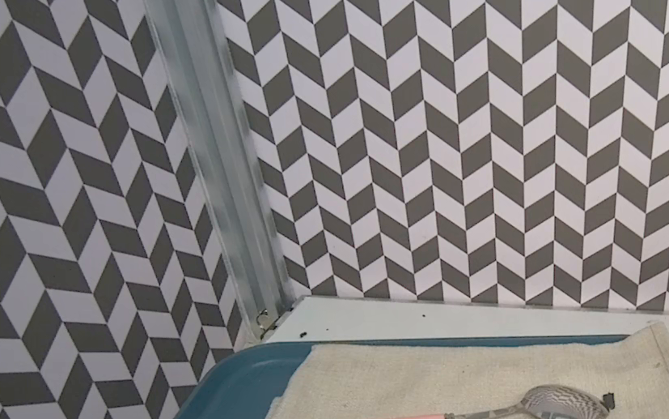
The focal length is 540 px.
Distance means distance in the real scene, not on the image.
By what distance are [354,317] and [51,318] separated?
198mm

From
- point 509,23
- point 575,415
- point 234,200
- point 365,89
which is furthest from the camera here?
point 234,200

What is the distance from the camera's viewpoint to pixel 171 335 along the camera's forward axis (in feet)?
1.557

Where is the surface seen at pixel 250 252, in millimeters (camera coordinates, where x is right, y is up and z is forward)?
(-67, -39, 533)

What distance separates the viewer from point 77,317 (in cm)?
40.4

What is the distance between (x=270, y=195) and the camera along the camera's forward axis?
1.775 feet

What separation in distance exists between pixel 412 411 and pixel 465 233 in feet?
0.646

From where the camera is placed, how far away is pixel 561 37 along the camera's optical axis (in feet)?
1.347

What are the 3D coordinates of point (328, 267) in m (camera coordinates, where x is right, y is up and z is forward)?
(-0.003, -0.052, 0.544)

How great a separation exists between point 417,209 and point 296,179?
0.106 metres

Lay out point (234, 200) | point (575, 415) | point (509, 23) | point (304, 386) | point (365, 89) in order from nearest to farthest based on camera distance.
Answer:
point (575, 415), point (304, 386), point (509, 23), point (365, 89), point (234, 200)

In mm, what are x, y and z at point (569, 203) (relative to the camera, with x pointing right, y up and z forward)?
(196, 10, 443)

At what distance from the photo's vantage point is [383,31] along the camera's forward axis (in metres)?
0.460

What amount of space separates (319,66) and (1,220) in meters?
0.226

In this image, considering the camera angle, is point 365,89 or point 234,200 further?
point 234,200

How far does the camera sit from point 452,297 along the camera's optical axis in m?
0.504

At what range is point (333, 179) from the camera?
20.23 inches

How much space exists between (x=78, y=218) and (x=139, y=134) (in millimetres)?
78

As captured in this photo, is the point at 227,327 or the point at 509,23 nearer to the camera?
the point at 509,23

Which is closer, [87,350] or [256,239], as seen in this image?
[87,350]

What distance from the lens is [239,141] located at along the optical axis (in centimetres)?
51.5

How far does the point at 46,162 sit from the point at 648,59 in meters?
0.395

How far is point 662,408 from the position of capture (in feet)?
0.878
